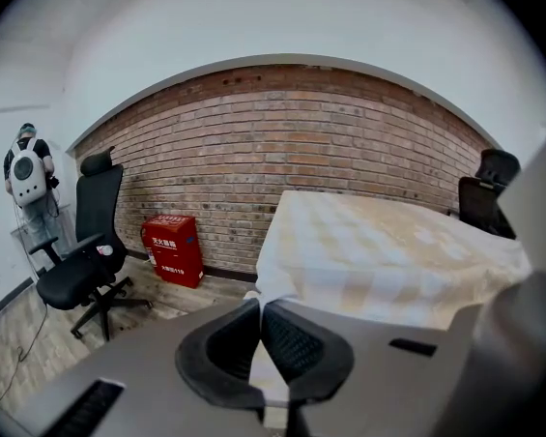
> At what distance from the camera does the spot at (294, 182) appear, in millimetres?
820
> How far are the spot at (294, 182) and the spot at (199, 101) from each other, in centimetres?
76.2
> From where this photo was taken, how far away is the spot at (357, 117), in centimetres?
66.6
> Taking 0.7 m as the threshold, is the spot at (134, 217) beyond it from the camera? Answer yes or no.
yes
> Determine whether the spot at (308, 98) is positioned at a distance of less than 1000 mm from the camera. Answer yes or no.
yes
